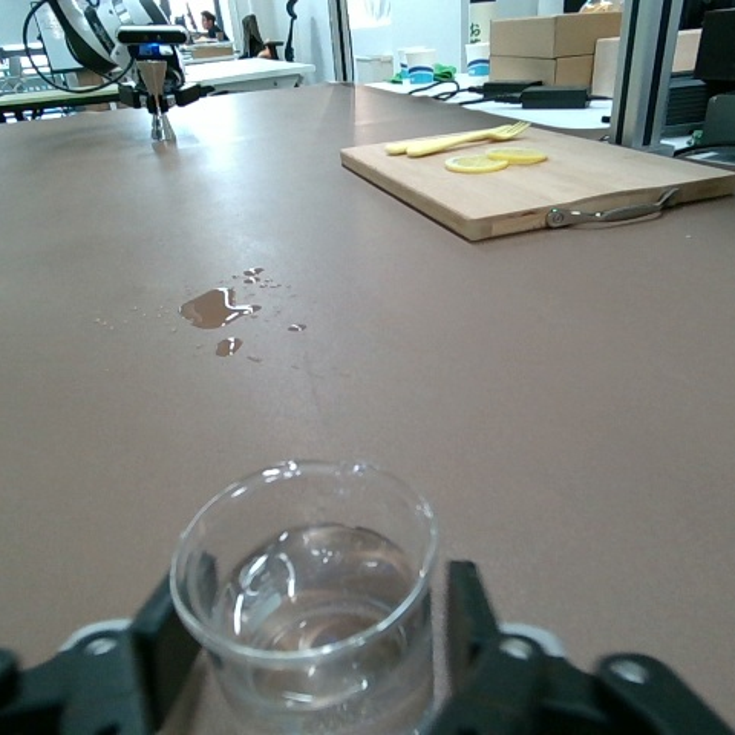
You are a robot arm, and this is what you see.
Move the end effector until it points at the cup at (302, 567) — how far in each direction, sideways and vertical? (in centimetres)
Left 1 cm, up 1 cm
